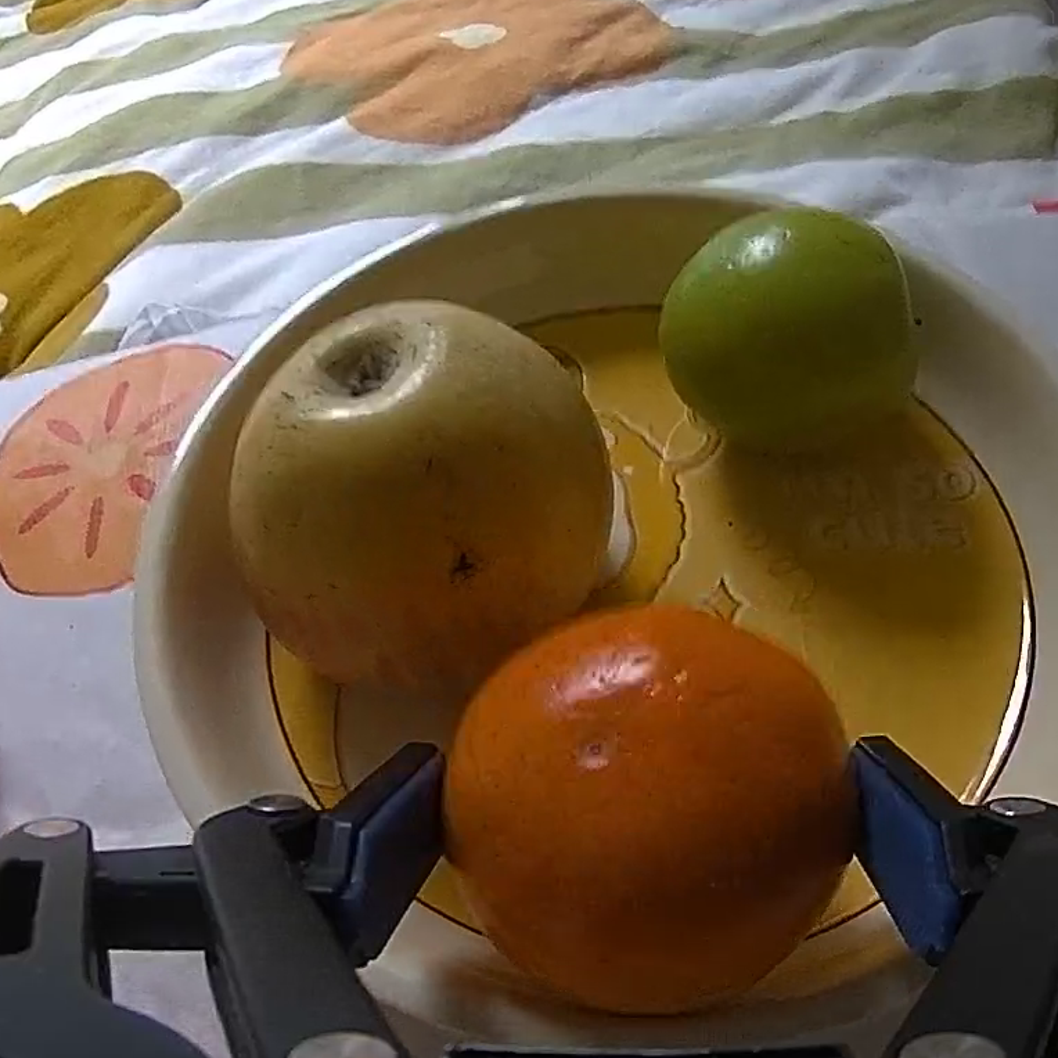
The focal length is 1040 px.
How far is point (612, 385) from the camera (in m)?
0.25
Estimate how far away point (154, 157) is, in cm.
63.0
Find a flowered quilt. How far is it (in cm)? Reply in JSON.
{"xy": [76, 147], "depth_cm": 63.7}
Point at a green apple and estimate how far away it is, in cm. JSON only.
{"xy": [784, 328], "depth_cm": 20.4}
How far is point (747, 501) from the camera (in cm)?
22.7
